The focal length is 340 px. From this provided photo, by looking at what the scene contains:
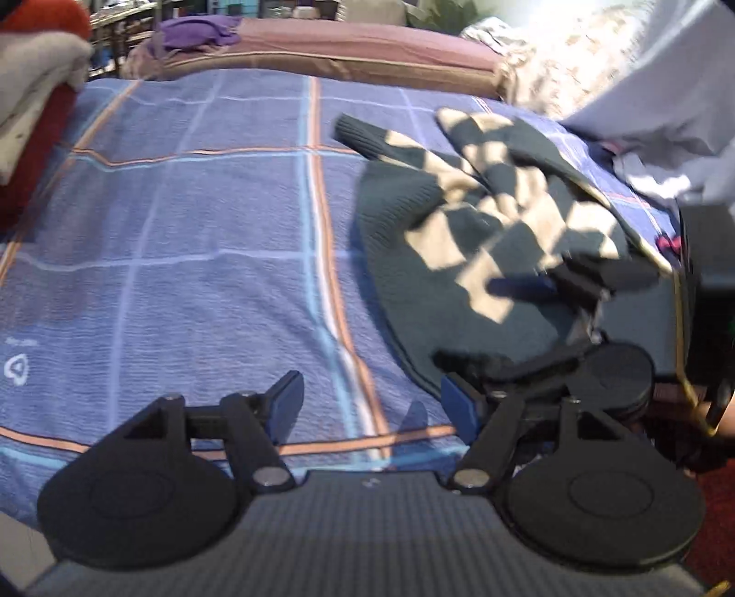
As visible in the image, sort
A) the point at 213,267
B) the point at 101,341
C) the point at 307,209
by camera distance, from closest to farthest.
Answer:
the point at 101,341 < the point at 213,267 < the point at 307,209

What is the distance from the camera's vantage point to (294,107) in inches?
16.72

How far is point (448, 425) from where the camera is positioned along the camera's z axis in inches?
7.88

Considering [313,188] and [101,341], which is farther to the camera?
[313,188]

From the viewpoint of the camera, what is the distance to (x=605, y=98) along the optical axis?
1.479 ft

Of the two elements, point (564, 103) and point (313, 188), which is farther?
point (564, 103)

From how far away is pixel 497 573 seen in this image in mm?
35

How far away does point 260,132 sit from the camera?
0.37m

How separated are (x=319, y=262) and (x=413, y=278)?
74 mm

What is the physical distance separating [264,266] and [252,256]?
0.59 inches

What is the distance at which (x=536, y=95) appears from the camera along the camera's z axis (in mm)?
872

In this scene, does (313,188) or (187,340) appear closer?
(187,340)

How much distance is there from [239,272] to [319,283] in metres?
0.06

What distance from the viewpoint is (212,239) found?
0.860ft

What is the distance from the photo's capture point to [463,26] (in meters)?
1.62

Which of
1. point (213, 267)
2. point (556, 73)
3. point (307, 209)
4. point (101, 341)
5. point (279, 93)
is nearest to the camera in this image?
point (101, 341)

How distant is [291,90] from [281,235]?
1.098ft

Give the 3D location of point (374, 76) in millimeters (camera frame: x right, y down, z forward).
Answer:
(8, -640, 852)

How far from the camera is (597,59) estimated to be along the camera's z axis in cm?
67.7

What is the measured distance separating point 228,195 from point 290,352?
6.98 inches

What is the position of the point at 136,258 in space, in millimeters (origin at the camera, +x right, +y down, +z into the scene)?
(-196, -31, 236)

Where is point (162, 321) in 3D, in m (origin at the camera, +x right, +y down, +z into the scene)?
(-0.146, 0.018, 0.208)

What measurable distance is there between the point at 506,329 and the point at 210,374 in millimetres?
207
